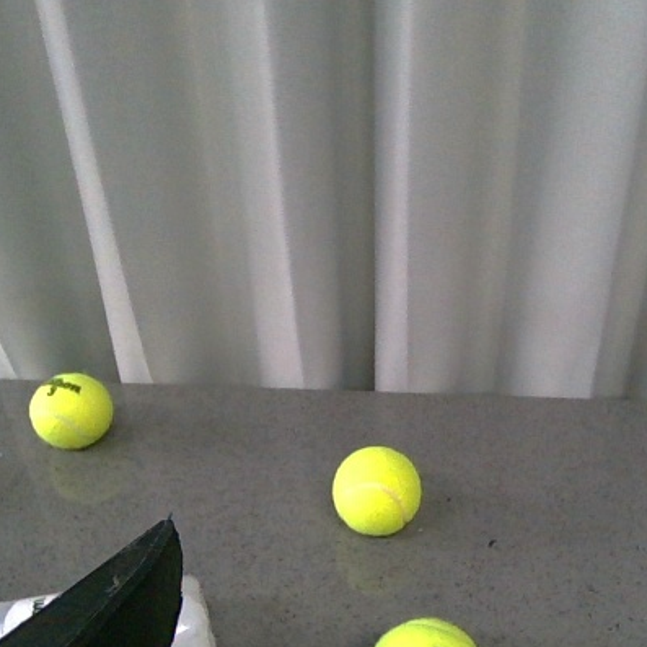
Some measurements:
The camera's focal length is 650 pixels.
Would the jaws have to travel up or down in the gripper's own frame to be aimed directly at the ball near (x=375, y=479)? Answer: down
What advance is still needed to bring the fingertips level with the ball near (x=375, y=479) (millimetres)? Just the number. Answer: 302
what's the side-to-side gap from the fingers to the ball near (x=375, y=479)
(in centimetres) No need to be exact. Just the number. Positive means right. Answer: -2
